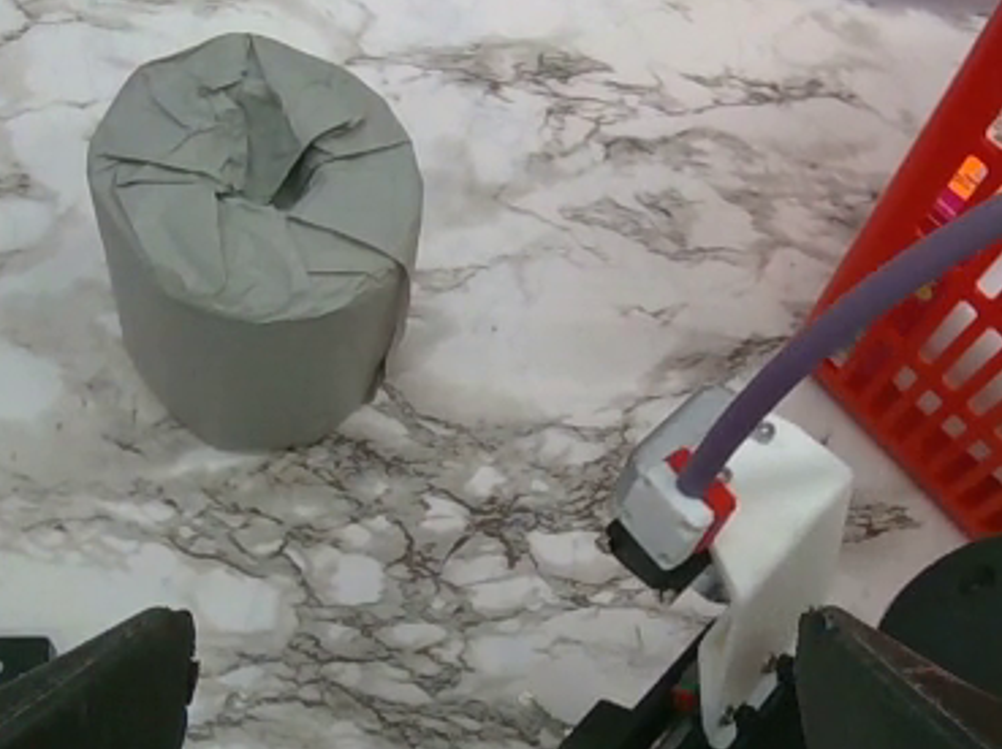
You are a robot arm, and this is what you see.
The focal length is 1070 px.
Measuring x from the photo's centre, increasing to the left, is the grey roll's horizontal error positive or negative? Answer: positive
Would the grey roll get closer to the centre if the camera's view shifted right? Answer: no
